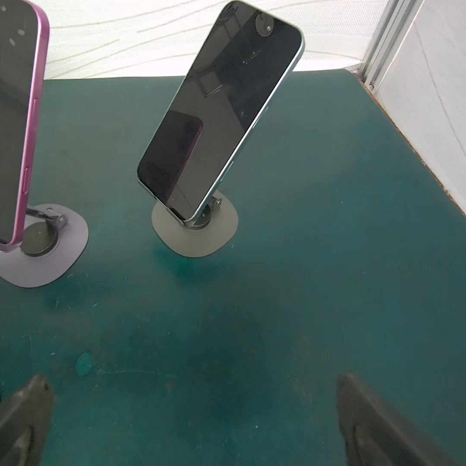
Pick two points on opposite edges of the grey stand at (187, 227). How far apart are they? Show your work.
Real size ~ 8.2 cm
Opposite edges: (157, 234), (237, 218)
Apparent size = sqrt((237 - 157)**2 + (234 - 218)**2) = 82 px
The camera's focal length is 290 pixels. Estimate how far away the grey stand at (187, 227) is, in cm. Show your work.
Distance = focal length * real size / apparent size = 290 * 8.2 / 82 = 29.0 cm
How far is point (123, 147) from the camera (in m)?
0.357
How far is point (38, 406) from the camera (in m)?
0.083
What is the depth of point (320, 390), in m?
0.213
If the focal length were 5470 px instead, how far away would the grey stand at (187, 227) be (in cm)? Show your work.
Distance = focal length * real size / apparent size = 5470 * 8.2 / 82 = 547.0 cm
